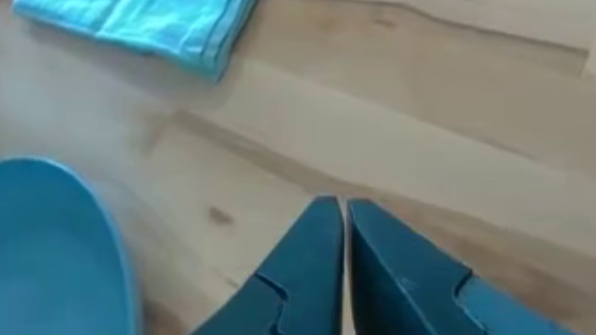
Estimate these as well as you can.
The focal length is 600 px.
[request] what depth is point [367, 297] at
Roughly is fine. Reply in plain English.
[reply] The range from the camera to point [367, 297] is 0.09 meters.
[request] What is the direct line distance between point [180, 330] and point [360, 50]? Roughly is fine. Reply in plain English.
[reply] Point [180, 330] and point [360, 50] sit about 0.18 meters from each other.
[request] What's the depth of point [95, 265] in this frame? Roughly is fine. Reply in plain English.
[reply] The range from the camera to point [95, 265] is 0.38 meters.
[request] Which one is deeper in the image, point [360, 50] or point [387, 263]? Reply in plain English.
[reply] Between point [387, 263] and point [360, 50], the greater distance from the camera belongs to point [360, 50].
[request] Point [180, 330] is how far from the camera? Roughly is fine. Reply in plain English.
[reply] The camera depth at point [180, 330] is 0.34 meters.
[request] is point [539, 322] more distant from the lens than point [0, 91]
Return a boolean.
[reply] False
